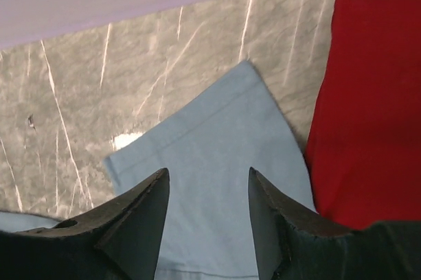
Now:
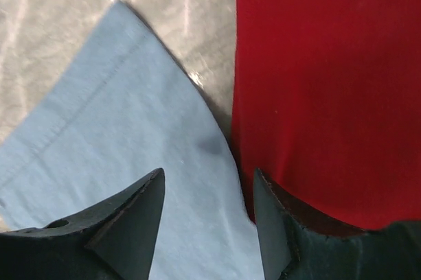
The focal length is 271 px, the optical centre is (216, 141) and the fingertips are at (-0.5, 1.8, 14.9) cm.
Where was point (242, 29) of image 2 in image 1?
[324, 86]
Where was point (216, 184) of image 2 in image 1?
[288, 188]
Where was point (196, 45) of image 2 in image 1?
[289, 93]
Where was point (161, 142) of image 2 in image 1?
[253, 153]
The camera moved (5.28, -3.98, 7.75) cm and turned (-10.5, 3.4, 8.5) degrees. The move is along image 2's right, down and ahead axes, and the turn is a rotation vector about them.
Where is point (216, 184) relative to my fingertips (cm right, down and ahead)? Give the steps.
Match in image 1: (288, 188)
Lens distortion: small
Without the rotation = (288, 188) rotated by (10.5, -3.4, -8.5) degrees = (273, 128)
Parallax in x = 273 − 216 = 57 px
Pixels from centre = 273 − 216 = 57 px
Depth = (focal length × move right − pixels from centre × move ahead) / parallax = (271 × 5.28 − 57 × 7.75) / 57 = (1430.88 − 441.75) / 57 = 989.13 / 57 = 17.4 cm
Right of the camera = (x − centre x) × depth / focal length = (216 − 216) × 17.4 / 271 = 0.0 cm
Down from the camera = (y − centre y) × depth / focal length = (184 − 141) × 17.4 / 271 = 2.8 cm
Offset = (right, down, depth) − fingertips = (0.0, 2.8, 17.4) − (-0.5, 1.8, 14.9) = (0.5, 1.0, 2.5) cm
Between the fingers? no
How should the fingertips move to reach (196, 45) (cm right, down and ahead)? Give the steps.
Match in image 1: (289, 93)
Lens distortion: small
Without the rotation = (289, 93) rotated by (10.5, -3.4, -8.5) degrees = (264, 31)
Parallax in x = 264 − 196 = 68 px
Pixels from centre = 264 − 216 = 48 px
Depth = (focal length × move right − pixels from centre × move ahead) / parallax = (271 × 5.28 − 48 × 7.75) / 68 = (1430.88 − 372) / 68 = 1058.88 / 68 = 15.6 cm
Right of the camera = (x − centre x) × depth / focal length = (196 − 216) × 15.6 / 271 = -1.2 cm
Down from the camera = (y − centre y) × depth / focal length = (45 − 141) × 15.6 / 271 = -5.5 cm
Offset = (right, down, depth) − fingertips = (-1.2, -5.5, 15.6) − (-0.5, 1.8, 14.9) = (-0.7, -7.3, 0.7) cm
Between the fingers? no
